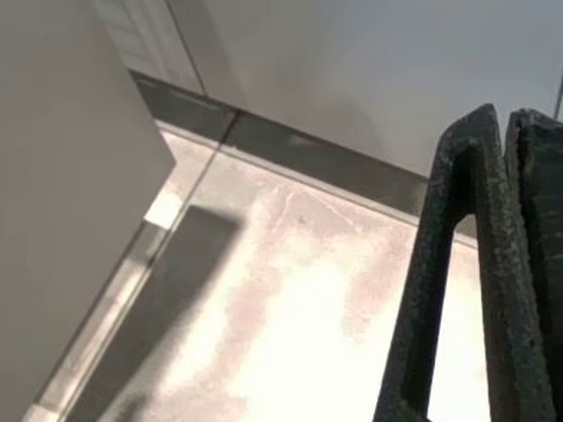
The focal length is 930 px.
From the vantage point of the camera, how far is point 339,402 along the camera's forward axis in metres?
0.800

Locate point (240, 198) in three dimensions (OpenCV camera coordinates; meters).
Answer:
(-0.035, -0.012, 0.890)

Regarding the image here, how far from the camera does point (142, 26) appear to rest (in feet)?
2.512

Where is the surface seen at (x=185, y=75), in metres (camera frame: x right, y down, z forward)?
(-0.077, -0.115, 0.802)

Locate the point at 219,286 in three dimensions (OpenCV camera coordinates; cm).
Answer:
(-5.2, 6.7, 86.0)

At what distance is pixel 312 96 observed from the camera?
727 millimetres

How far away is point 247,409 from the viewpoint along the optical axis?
813 mm

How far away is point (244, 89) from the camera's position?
776mm

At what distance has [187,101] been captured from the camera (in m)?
0.943

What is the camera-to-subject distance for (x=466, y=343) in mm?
829

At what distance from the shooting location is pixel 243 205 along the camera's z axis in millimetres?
887

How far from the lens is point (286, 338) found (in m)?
0.830
